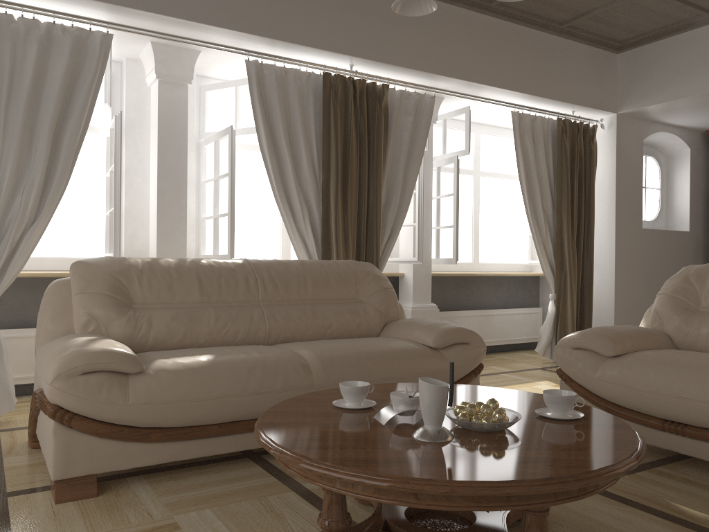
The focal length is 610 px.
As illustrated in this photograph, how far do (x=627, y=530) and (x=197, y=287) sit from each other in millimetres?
2132

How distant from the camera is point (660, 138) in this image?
6.28 meters

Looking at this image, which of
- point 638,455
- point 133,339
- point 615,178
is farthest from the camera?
point 615,178

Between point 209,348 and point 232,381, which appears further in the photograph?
point 209,348

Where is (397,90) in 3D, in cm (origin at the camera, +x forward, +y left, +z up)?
(465, -32, 133)

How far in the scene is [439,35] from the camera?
15.2 ft

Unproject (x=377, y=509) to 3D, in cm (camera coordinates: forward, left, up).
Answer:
(198, -7, -79)

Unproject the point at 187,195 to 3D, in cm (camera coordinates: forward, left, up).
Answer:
(454, 124, 52)

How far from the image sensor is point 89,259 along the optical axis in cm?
302

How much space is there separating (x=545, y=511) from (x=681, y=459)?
1584mm

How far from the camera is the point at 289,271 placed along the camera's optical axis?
11.2 ft

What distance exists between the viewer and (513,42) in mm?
5019

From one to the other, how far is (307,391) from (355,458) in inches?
46.7

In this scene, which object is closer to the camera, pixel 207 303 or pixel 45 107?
pixel 207 303

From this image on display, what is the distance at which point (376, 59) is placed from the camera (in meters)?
4.32

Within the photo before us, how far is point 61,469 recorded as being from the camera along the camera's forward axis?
2.23 metres

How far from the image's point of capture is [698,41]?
508cm

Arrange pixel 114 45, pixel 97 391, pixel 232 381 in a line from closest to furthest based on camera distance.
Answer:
1. pixel 97 391
2. pixel 232 381
3. pixel 114 45

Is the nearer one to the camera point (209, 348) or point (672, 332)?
point (209, 348)

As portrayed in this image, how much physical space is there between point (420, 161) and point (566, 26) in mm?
1797

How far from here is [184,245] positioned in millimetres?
4165

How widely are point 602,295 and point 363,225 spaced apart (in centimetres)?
277

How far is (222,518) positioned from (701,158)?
632 centimetres
